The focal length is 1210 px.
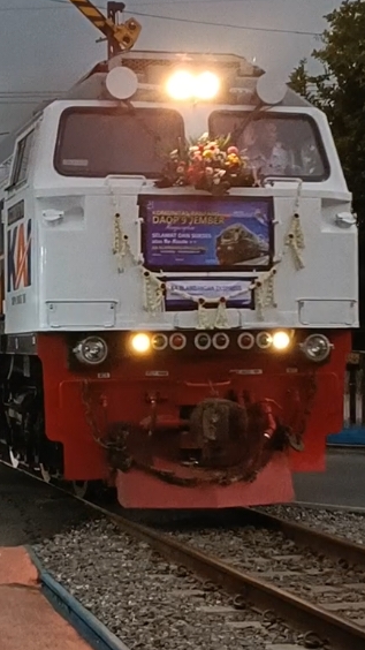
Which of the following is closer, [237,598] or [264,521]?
[237,598]

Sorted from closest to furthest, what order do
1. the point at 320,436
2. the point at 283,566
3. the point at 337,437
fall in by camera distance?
the point at 283,566 < the point at 320,436 < the point at 337,437

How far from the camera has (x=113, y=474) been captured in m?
10.5

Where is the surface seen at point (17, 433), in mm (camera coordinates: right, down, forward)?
(-1757, 1162, 12859)

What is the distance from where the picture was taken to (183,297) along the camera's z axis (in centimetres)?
1025

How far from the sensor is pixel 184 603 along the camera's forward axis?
791 cm

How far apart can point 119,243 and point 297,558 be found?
292cm

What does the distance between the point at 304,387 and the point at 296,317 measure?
667 mm

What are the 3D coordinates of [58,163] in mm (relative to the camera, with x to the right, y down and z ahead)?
(-1059, -1377, 10286)

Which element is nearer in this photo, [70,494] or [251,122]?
[251,122]

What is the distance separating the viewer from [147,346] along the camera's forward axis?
1014 centimetres

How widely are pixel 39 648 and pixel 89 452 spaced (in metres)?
3.74

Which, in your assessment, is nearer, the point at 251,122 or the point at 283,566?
the point at 283,566

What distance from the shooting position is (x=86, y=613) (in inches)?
281

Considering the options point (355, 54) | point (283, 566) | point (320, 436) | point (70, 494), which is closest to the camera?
point (283, 566)

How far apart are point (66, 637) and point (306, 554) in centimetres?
327

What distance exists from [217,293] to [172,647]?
4.20 m

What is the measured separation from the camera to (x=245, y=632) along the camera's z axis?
7.14 meters

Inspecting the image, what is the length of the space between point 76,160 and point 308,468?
3.43 metres

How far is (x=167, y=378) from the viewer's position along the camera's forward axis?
10.3 metres

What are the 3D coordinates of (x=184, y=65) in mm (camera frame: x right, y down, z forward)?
(17, -2336, 10963)

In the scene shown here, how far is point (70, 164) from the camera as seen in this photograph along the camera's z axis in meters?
10.3

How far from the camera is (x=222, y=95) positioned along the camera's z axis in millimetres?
11014
